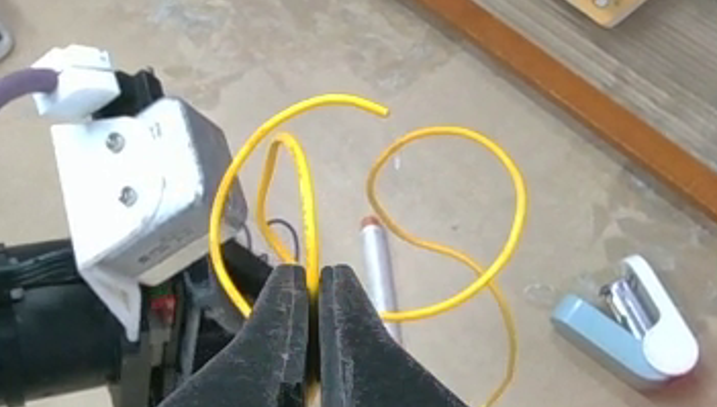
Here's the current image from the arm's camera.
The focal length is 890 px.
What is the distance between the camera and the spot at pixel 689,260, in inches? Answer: About 18.8 inches
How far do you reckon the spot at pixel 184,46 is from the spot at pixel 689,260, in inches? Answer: About 13.2 inches
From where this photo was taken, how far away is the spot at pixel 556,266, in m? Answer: About 0.485 metres
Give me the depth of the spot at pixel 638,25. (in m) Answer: About 0.543 metres
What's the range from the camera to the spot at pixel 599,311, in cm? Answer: About 44.7 centimetres
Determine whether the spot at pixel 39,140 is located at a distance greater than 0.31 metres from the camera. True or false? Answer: True
